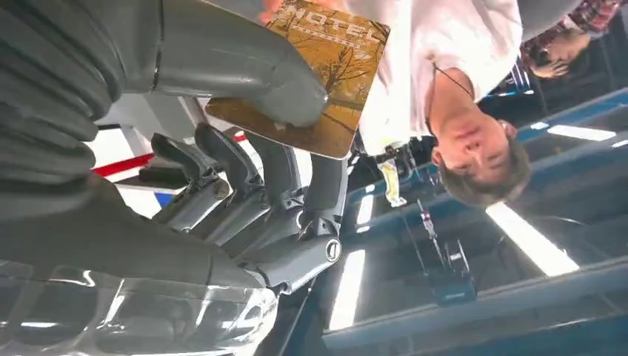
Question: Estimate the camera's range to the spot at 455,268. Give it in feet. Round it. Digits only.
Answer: 7

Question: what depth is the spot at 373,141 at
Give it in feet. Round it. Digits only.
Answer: 7

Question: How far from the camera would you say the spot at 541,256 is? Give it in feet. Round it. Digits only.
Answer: 7

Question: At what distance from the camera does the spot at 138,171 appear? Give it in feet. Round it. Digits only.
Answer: 4

